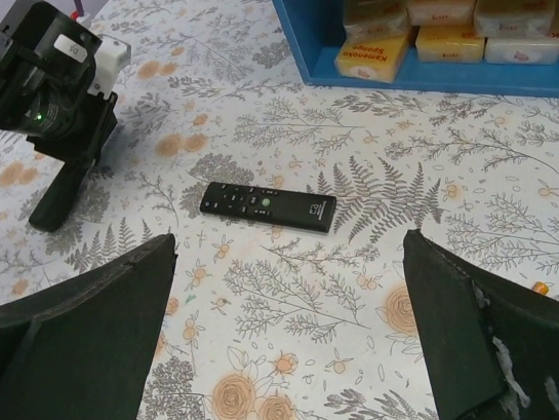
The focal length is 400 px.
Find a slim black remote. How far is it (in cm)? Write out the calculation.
Pixel: (305, 211)
Edges: (265, 222), (270, 189)
Apparent size = √((270 − 265)² + (222 − 189)²) = 33 px
Physical size ≈ 3.6 cm
Distance = focal length × physical size / apparent size = 400 × 3.6 / 33 = 43.6 cm
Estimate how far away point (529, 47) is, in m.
0.398
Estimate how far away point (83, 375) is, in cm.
8.4
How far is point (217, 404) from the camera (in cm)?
35.0
